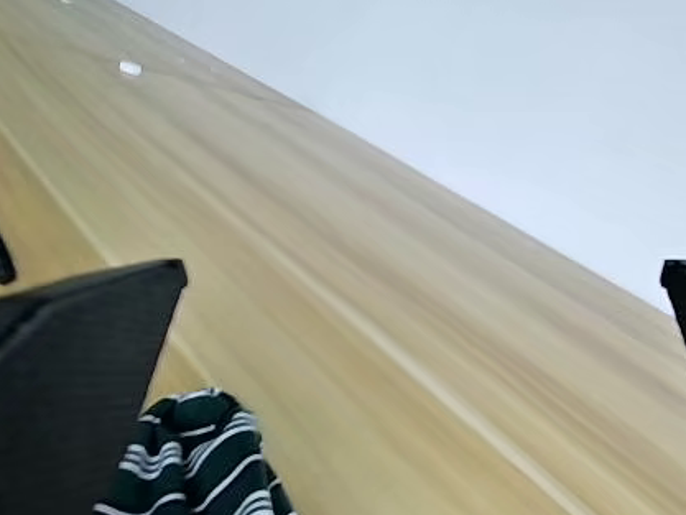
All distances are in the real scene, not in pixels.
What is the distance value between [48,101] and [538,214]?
571mm

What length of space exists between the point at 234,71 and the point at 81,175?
51.7cm

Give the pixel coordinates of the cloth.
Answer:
(196, 512)

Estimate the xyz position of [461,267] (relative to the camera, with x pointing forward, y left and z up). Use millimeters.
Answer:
(513, -124, -10)

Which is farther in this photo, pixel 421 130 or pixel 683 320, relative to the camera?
pixel 421 130

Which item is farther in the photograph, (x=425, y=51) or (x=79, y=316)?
(x=425, y=51)

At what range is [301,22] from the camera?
2.581 ft

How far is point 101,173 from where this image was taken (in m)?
0.424

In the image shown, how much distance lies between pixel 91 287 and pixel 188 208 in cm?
36.4

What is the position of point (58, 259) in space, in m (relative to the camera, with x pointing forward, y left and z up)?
(0.320, 0.172, 0.000)

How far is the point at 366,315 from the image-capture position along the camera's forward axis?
1.248 feet

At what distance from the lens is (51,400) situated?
0.067 m

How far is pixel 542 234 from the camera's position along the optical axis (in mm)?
648

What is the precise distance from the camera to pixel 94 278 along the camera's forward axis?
0.252 ft

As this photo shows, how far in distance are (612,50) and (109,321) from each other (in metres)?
0.641

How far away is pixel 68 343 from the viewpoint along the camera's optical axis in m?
0.069

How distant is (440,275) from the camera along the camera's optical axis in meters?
0.482

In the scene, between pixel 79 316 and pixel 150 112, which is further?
pixel 150 112
